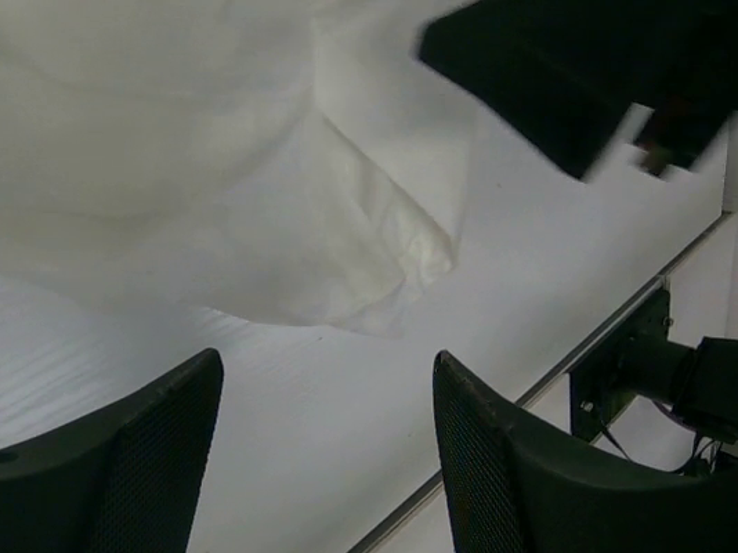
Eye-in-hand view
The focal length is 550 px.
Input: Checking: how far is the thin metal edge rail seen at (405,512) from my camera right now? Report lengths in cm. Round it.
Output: It's roughly 40 centimetres from the lens.
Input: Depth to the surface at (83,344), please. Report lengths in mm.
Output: It's about 228 millimetres away.
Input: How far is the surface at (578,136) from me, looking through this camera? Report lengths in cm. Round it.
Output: Approximately 17 centimetres.
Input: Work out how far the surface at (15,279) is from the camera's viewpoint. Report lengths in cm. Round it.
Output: I'd say 21 centimetres.
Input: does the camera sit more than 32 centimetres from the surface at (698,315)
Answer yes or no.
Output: yes
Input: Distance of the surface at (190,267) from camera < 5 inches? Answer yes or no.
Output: no
